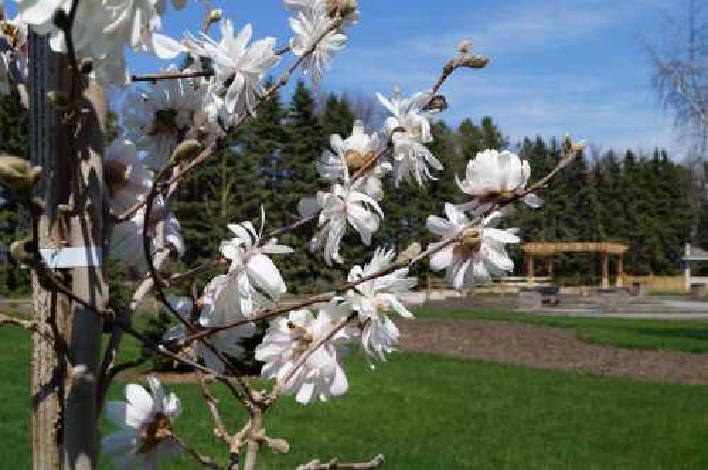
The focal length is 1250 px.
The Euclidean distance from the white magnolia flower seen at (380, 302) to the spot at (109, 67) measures 14.9 in.
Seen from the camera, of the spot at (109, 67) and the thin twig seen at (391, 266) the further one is the thin twig seen at (391, 266).
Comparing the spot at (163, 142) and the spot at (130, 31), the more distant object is the spot at (163, 142).
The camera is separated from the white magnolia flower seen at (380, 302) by 46.0 in.
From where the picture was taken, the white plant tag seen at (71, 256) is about 41.3 in away.
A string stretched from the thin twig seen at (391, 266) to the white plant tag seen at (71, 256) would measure 11.1 in.
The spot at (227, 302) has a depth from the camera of 44.6 in.
